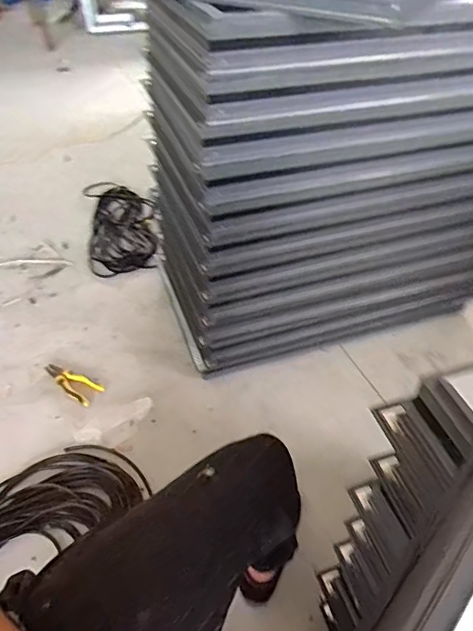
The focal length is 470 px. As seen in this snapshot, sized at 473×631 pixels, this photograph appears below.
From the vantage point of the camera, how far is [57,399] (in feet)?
3.958

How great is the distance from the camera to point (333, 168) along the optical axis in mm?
994

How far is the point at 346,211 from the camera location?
1.089 m

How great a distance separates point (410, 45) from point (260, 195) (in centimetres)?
41.0

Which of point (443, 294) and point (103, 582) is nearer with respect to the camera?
point (103, 582)

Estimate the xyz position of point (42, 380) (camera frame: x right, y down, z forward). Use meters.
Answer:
(-0.519, 0.173, 1.263)

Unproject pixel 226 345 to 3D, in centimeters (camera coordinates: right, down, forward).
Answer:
(-2.6, 7.8, 121.7)

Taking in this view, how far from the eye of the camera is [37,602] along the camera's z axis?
0.457 metres

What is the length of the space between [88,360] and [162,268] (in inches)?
16.21

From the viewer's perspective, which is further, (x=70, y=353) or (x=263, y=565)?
(x=70, y=353)

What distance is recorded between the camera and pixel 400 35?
0.902 m

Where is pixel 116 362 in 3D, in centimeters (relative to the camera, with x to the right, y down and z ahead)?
(-33.4, 13.0, 131.7)

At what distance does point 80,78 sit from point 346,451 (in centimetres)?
222.4

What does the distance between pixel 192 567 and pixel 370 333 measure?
106.3cm

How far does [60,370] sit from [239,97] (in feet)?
2.759

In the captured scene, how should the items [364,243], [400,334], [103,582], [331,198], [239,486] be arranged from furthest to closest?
[400,334], [364,243], [331,198], [239,486], [103,582]

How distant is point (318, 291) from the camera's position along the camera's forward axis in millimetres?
1239

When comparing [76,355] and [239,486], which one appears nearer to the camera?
[239,486]

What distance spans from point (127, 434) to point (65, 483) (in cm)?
17.7

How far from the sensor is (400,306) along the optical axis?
1.405 m

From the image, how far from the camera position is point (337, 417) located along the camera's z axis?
4.287ft

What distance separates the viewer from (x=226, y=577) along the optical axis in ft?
1.654

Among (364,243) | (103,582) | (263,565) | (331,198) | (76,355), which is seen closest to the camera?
(103,582)
